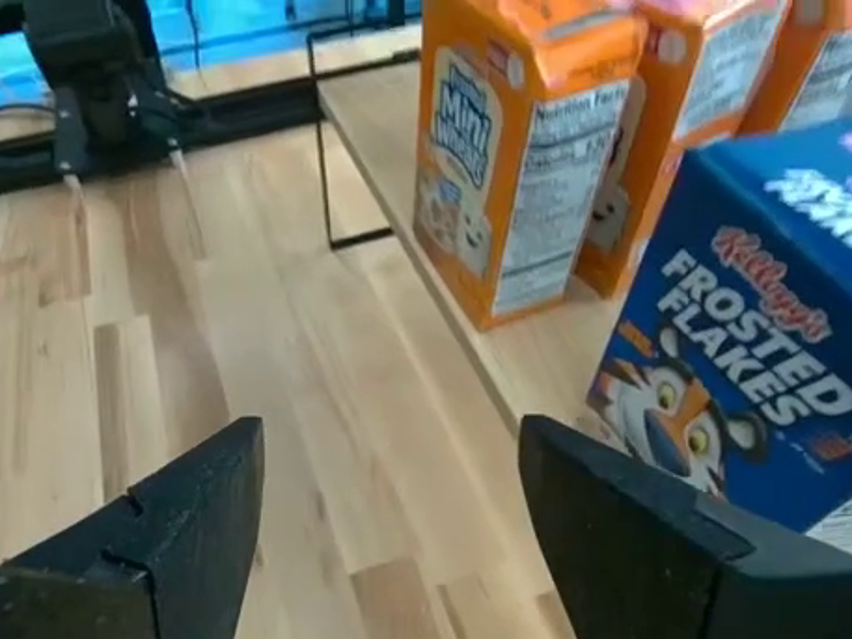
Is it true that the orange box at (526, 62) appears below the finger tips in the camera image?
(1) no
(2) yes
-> 1
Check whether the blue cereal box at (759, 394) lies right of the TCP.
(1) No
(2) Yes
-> 2
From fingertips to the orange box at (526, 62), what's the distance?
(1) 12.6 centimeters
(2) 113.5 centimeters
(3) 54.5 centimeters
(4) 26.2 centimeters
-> 1
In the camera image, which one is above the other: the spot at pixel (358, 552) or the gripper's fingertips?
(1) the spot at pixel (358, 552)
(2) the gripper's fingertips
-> 2
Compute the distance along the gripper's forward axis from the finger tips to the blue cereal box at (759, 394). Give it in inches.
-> 0.9 inches
